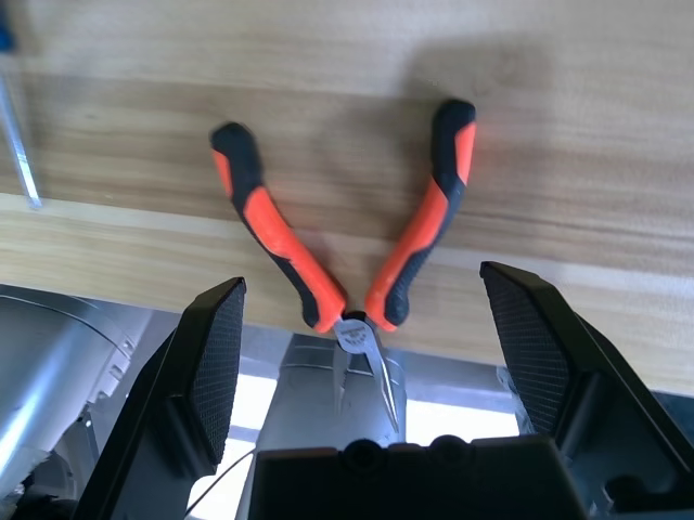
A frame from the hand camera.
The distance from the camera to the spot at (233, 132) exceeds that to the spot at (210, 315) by 78 mm.
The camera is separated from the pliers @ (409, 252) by 182 mm.
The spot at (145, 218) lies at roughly 216 mm from the camera.
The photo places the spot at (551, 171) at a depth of 173 mm.
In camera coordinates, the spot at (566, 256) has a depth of 187 mm.
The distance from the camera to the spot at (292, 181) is 196 mm.
